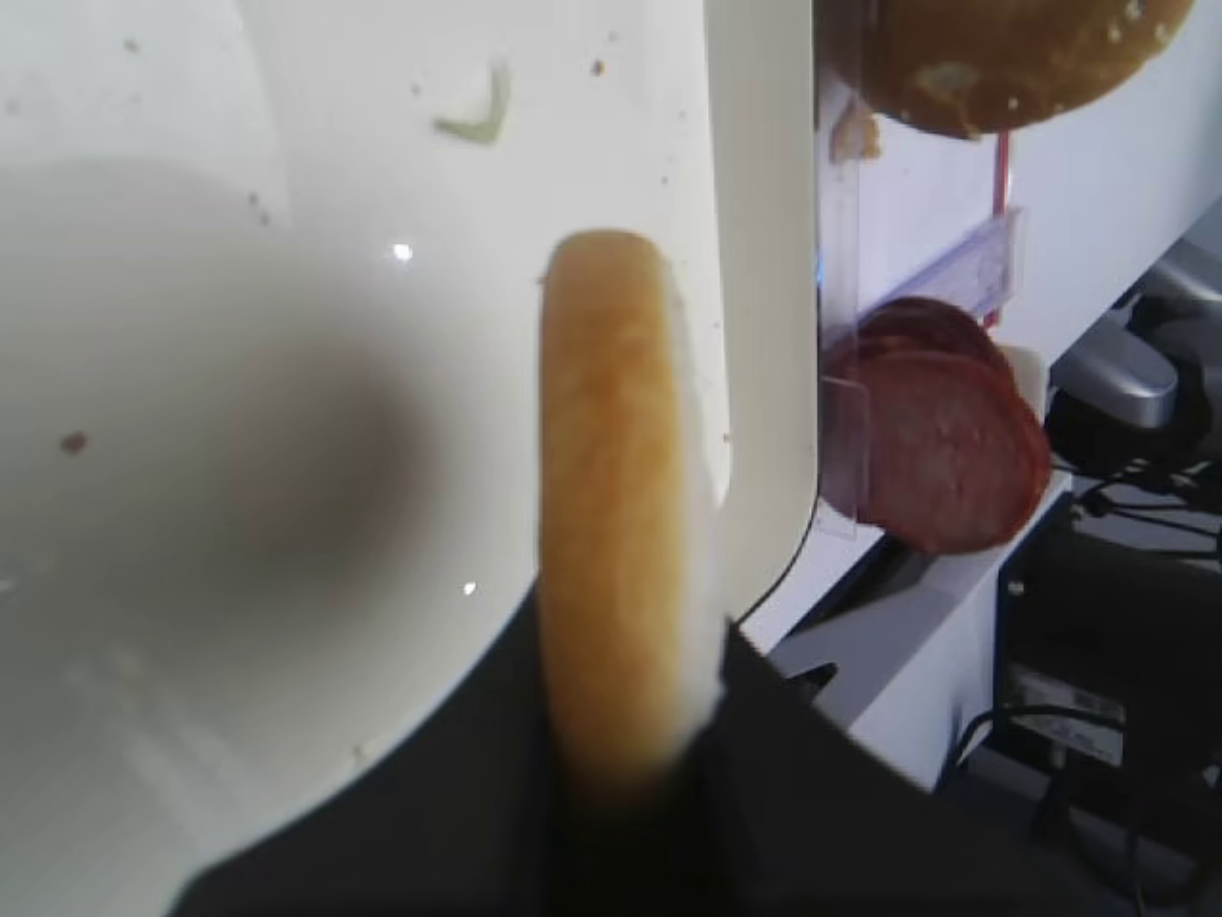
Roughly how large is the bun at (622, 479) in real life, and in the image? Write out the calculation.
Actual size ≈ 5.2 cm
Edges: (606, 231), (643, 785)
Size in pixels = √((643 - 606)² + (785 - 231)²) = 555 px
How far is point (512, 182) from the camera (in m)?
0.186
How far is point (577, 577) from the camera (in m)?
0.076
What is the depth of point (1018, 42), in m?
0.203
